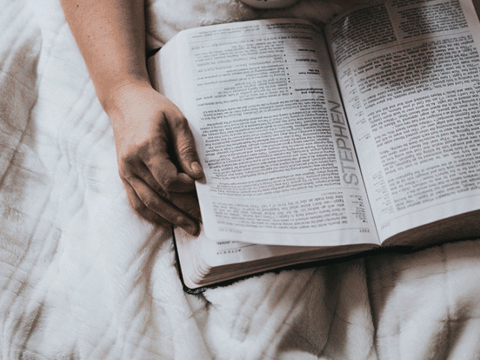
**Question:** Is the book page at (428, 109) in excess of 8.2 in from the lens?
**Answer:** Yes.

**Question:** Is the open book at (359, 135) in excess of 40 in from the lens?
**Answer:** No.

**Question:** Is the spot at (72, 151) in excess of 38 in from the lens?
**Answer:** No.

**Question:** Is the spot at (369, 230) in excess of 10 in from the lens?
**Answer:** Yes.

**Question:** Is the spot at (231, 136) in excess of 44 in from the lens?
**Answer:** No.

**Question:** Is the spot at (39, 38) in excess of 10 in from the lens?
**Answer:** Yes.

